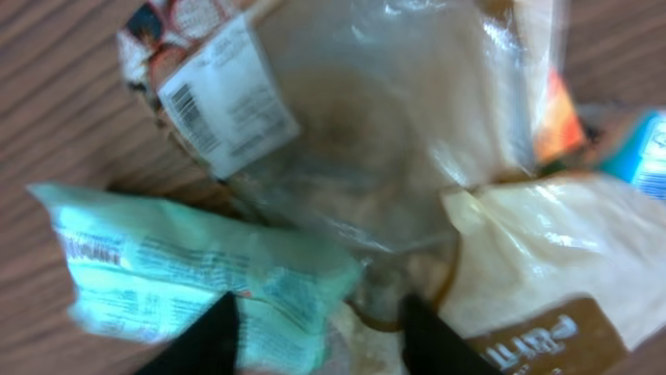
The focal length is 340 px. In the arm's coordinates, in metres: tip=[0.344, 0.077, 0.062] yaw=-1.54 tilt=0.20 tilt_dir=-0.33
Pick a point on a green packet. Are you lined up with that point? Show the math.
Green packet: at (160, 254)
Going straight down, the gripper lands at: (323, 252)
Gap right in the picture ≈ -0.065 m
Gap up in the picture ≈ -0.003 m
Picture right, in the arm's axes = (cos(yaw), sin(yaw)) = (cos(-1.54), sin(-1.54)) = (0.031, -1.000)
Picture up, in the arm's axes = (-sin(yaw), cos(yaw)) = (1.000, 0.031)
Move = gap right × picture right + gap up × picture up = -0.065 × (0.031, -1.000) + (-0.003) × (1.000, 0.031) = (-0.005, 0.065) m
Goal = tip + move = (0.344, 0.077) + (-0.005, 0.065) = (0.339, 0.142) m
Length of the move = √((-0.005)² + 0.065²) = 0.065 m
Lined up (within 0.02 m)? 0.065 ≥ 0.02, so no
